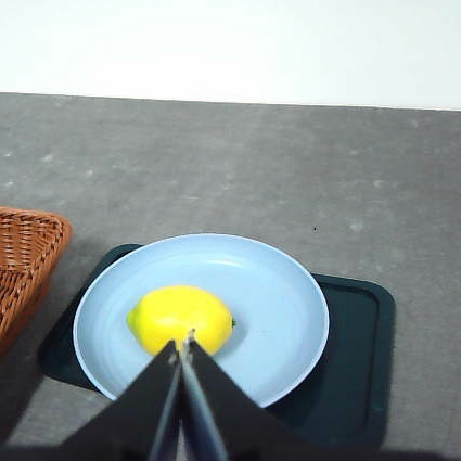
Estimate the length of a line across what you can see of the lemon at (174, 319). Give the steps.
Physical size ≈ 7.7 cm
Edge pixels: (127, 319), (232, 319)
Size in pixels = 232 - 127 = 105 px
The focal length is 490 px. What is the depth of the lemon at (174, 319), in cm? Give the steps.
Depth = focal length * physical size / size in pixels = 490 * 7.7 / 105 = 35.9 cm
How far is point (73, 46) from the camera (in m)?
0.759
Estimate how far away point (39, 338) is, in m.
0.414
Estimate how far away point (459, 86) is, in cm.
62.1
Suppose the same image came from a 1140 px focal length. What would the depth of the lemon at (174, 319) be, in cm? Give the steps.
Depth = focal length * physical size / size in pixels = 1140 * 7.7 / 105 = 83.6 cm
